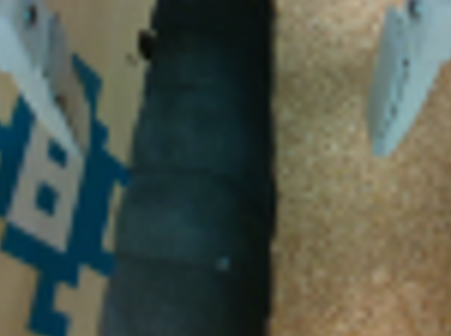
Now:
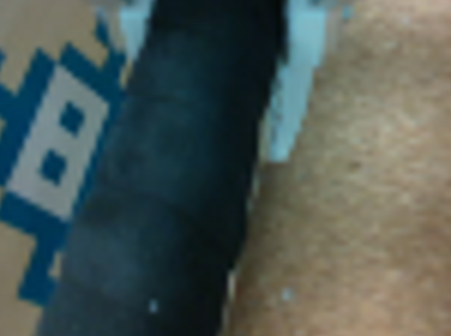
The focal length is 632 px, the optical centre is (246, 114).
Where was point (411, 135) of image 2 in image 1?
hidden
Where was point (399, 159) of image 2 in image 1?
hidden
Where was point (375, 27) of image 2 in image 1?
hidden
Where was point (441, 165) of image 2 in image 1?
hidden
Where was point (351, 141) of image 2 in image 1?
hidden
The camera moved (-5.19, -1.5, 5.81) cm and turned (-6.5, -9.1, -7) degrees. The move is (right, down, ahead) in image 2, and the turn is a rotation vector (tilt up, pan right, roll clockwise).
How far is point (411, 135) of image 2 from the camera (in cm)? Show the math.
In image 1: hidden, so can't triangulate
Depth by eye ≈ 26.7 cm
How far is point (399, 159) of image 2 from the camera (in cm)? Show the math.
In image 1: hidden, so can't triangulate
Depth by eye ≈ 26.4 cm
